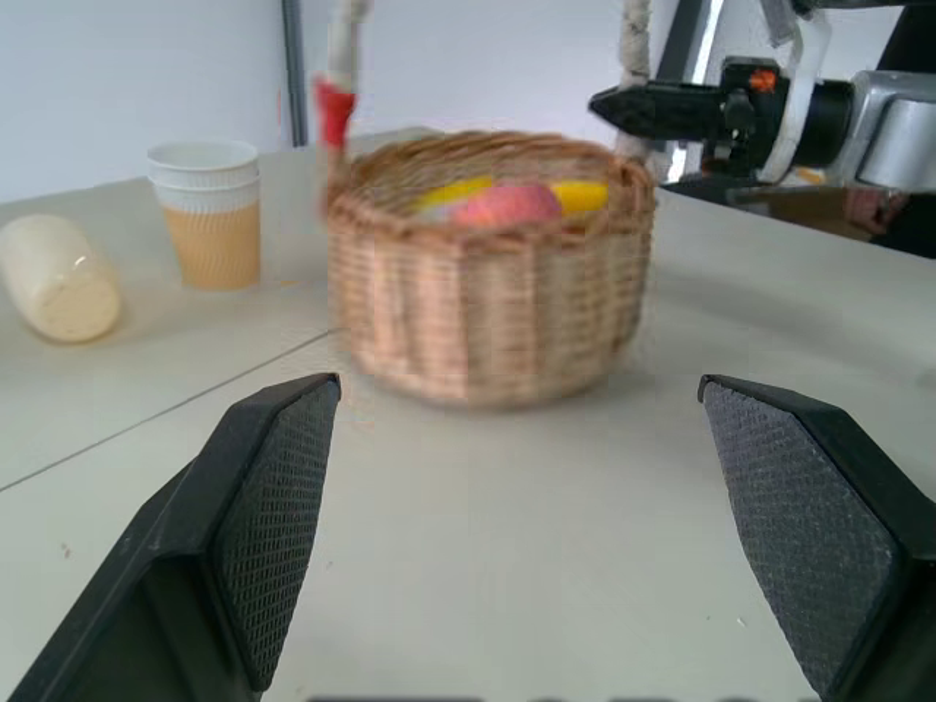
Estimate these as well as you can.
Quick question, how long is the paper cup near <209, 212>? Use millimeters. About 106 millimeters.
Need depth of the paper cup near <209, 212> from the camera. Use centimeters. About 38.5 centimeters.
